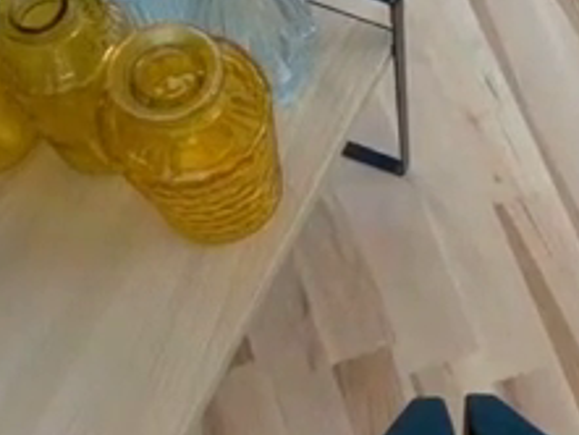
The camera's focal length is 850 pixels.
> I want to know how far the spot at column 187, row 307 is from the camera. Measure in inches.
Around 15.7 inches
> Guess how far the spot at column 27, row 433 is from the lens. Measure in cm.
Around 38.4 centimetres
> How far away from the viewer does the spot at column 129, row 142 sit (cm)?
Around 34.1 centimetres
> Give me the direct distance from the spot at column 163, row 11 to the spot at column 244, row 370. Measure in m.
Around 0.237 metres
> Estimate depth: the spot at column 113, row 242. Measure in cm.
Around 42.0 centimetres
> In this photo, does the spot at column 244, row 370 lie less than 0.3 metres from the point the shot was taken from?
No
